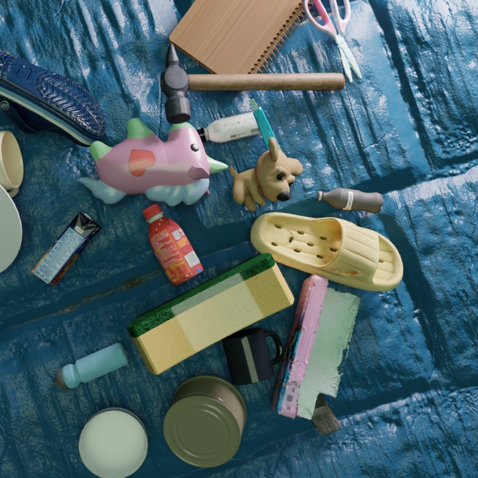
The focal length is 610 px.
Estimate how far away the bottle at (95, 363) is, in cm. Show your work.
Edge pixels: (54, 383), (125, 352)
Real size ≈ 13.1 cm
Size in the image = √((125 − 54)² + (383 − 352)²) = 77 px
Distance from the camera = focal length × real size ÷ size in the image = 610 × 13.1 ÷ 77 = 103.8 cm
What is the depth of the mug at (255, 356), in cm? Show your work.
Edge pixels: (223, 350), (282, 350)
Real size ≈ 9.8 cm
Size in the image = 282 − 223 = 59 px
Distance from the camera = focal length × real size ÷ size in the image = 610 × 9.8 ÷ 59 = 101.3 cm
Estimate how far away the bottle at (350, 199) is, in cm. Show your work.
Edge pixels: (316, 195), (383, 204)
Real size ≈ 11.4 cm
Size in the image = √((383 − 316)² + (204 − 195)²) = 68 px
Distance from the camera = focal length × real size ÷ size in the image = 610 × 11.4 ÷ 68 = 102.3 cm
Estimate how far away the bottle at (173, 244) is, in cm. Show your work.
Edge pixels: (149, 206), (189, 279)
Real size ≈ 14.0 cm
Size in the image = √((189 − 149)² + (279 − 206)²) = 83 px
Distance from the camera = focal length × real size ÷ size in the image = 610 × 14.0 ÷ 83 = 102.9 cm
